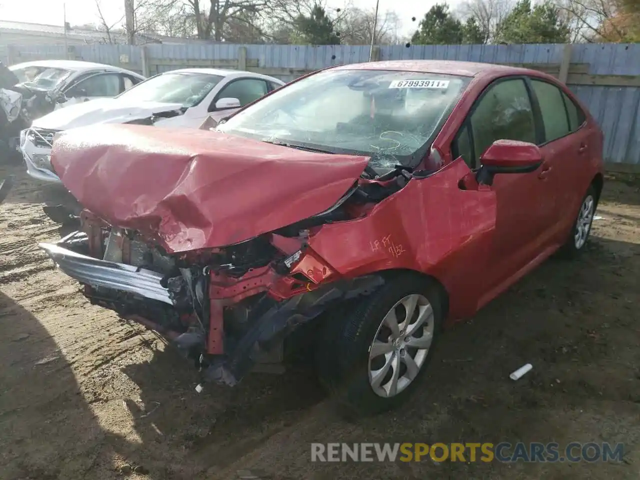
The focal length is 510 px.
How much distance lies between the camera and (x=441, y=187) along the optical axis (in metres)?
2.62

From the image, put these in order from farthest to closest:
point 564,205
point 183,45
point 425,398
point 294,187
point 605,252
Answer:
point 183,45 > point 605,252 > point 564,205 > point 425,398 > point 294,187

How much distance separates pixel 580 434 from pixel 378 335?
1.18 m

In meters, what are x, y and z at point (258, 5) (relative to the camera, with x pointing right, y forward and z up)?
(-3.62, 30.27, 13.85)

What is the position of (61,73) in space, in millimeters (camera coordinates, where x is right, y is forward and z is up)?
(-4579, 9078, 2948)

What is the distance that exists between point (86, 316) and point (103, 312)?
4.5 inches

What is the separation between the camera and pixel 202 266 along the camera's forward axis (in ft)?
7.50

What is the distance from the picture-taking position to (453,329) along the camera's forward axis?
363 centimetres

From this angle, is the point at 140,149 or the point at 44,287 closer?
the point at 140,149

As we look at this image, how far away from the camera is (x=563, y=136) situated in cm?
402

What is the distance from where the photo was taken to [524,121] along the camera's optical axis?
3.58m

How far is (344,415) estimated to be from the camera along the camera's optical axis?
2.68m

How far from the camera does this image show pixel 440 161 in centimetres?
279

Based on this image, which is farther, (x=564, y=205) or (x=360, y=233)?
(x=564, y=205)

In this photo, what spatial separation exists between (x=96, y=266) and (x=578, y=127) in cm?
391

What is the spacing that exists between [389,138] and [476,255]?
33.3 inches

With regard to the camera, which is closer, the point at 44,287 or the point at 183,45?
the point at 44,287

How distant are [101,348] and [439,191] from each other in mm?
2248

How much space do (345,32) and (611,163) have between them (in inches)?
1138

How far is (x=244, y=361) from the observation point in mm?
2275

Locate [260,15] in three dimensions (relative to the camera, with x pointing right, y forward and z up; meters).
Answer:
(-3.52, 30.45, 13.37)

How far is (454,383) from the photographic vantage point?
301 centimetres

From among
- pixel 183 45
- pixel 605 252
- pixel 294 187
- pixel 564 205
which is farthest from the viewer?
pixel 183 45
